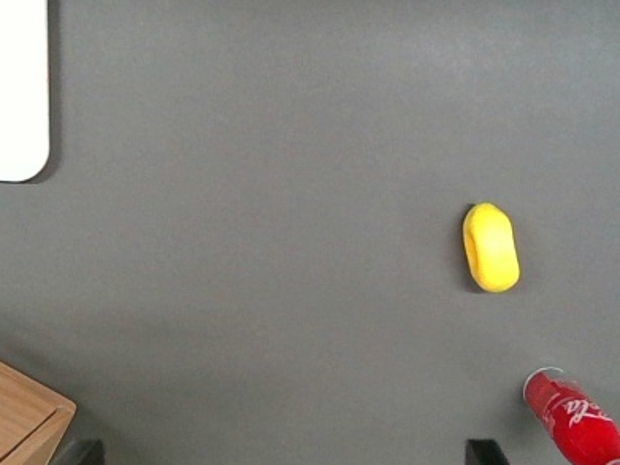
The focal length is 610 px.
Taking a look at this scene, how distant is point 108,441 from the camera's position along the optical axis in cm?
64.5

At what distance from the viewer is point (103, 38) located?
0.584 meters

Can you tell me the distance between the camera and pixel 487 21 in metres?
0.575

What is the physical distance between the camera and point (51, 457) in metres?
0.639

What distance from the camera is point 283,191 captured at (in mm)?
602

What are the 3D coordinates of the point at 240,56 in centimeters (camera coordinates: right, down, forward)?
(-6.6, -16.7, 58.4)

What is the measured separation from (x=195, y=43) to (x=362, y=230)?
0.240 meters

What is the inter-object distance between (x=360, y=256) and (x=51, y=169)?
317mm

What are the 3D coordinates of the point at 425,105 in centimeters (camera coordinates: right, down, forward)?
(11.1, -12.2, 58.7)

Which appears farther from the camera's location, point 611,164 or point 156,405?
point 156,405

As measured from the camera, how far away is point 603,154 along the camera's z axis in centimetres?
59.1

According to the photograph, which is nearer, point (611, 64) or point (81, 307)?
point (611, 64)

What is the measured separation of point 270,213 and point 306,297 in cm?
9.2

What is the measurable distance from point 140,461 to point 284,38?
46.0 centimetres

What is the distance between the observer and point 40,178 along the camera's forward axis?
60.5cm

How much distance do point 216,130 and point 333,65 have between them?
12.9 centimetres

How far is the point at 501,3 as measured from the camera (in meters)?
0.572

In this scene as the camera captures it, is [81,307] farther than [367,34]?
Yes

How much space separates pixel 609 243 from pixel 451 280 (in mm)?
162

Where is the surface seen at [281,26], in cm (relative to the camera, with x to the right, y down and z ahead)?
(-2.7, -19.5, 57.9)

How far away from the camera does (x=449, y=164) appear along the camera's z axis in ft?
1.951
